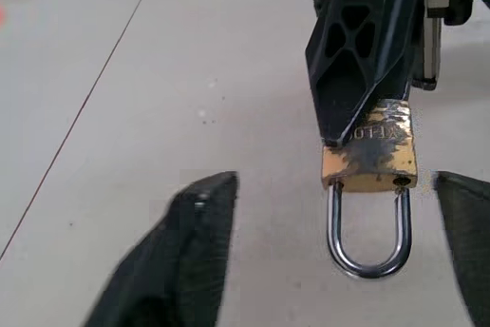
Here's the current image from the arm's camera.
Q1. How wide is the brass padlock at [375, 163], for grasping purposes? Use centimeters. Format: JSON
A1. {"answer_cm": 2.1}

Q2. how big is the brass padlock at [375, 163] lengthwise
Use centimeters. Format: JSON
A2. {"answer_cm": 4.2}

